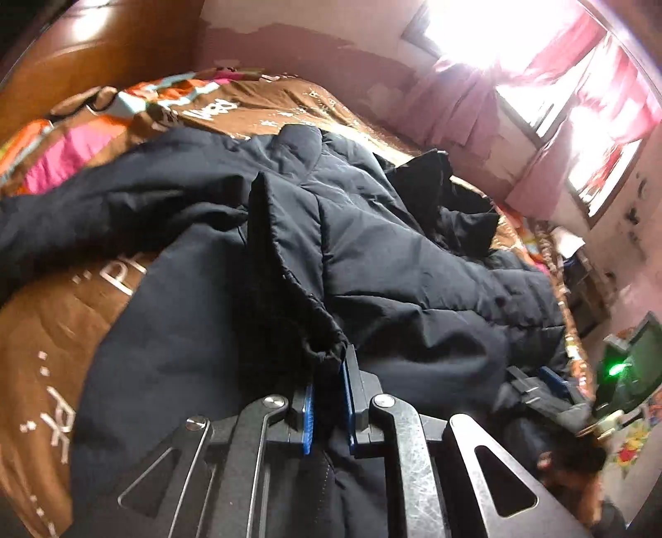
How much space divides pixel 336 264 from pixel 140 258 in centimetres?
12.3

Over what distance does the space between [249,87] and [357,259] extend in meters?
0.671

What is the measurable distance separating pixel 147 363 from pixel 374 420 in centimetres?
9.2

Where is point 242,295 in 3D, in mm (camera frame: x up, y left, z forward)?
(-5, 43, 125)

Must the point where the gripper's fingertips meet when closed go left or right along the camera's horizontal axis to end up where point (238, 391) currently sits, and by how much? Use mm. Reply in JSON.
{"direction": "left", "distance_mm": 40}

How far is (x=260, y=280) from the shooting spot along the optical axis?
0.119 metres

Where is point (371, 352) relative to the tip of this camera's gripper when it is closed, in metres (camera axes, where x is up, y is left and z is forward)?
(-0.004, -0.025, 0.012)

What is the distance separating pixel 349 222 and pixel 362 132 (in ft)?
2.121

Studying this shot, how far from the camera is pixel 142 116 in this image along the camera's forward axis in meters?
0.255

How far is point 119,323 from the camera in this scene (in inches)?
3.30

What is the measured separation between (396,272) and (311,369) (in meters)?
0.089

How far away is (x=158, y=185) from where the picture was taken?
0.418ft

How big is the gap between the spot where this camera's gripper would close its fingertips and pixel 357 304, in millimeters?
30

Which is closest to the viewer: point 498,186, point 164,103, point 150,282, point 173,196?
point 150,282

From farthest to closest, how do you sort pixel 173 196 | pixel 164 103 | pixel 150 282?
1. pixel 164 103
2. pixel 173 196
3. pixel 150 282

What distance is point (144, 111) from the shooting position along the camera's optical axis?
0.264 m

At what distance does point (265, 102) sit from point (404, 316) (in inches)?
24.51

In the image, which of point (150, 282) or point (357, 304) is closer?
point (150, 282)

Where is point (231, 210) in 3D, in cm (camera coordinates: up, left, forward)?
(4.6, 6.0, 14.8)

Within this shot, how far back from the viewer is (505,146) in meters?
0.888

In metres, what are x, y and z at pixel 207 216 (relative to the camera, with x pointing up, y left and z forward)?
(0.042, 0.073, 0.139)

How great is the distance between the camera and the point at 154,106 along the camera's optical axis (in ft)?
0.916

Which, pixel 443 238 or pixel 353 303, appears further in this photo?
pixel 443 238

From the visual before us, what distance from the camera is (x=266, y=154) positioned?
0.724 ft

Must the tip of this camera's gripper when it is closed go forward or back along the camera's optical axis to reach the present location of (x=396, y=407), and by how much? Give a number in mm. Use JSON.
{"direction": "back", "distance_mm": 58}

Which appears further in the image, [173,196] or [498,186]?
[498,186]

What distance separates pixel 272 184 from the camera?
130mm
